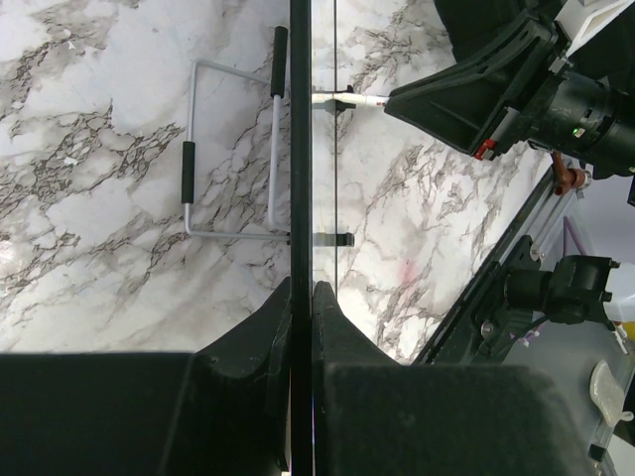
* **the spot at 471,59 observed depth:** 31 cm.
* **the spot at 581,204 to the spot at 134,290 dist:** 83 cm.
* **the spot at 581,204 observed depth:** 77 cm.
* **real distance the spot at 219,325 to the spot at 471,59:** 31 cm.
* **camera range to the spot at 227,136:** 36 cm.
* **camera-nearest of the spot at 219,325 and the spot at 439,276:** The spot at 219,325.
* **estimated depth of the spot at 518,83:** 28 cm.
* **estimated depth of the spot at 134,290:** 31 cm.
